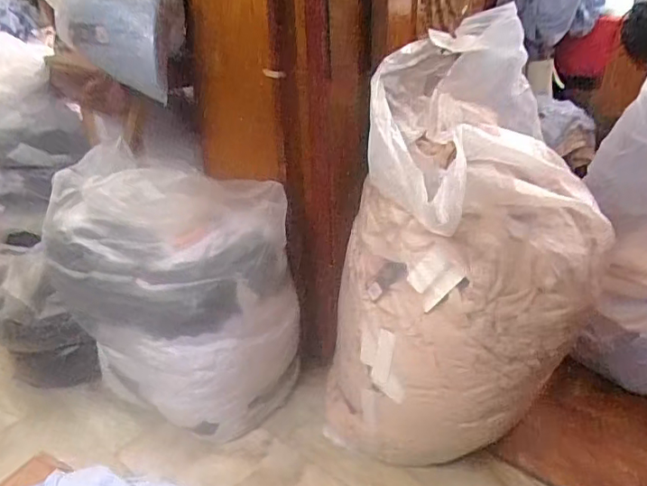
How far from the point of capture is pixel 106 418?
139.6 cm

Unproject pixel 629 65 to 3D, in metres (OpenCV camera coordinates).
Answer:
(0.915, -0.531, 1.621)

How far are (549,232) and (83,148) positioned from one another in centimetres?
148.2

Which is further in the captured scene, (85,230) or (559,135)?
(559,135)

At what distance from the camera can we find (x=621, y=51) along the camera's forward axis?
157.5cm

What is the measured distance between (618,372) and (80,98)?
1.688 metres

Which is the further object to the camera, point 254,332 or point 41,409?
point 41,409

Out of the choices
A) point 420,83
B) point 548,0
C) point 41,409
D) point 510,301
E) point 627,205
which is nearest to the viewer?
point 510,301

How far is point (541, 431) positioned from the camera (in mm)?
1296

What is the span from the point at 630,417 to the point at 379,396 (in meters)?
0.650

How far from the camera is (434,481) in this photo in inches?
46.69

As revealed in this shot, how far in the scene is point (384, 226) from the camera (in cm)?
112.5

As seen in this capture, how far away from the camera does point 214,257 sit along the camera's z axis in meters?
1.188

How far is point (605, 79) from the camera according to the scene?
5.309 ft

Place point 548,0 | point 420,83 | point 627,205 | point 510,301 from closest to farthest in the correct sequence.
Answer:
point 510,301 < point 420,83 < point 627,205 < point 548,0

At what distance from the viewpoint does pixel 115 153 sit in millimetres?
1338

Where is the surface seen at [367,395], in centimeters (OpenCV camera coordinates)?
(10.0, 34.6, 121.4)

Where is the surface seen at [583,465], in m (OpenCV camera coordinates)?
(0.601, 0.516, 1.252)

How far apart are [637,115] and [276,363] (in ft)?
3.255

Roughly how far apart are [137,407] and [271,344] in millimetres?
397

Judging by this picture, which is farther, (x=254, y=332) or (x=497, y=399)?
(x=254, y=332)

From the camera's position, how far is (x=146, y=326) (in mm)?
1235

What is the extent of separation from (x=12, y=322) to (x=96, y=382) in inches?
11.20
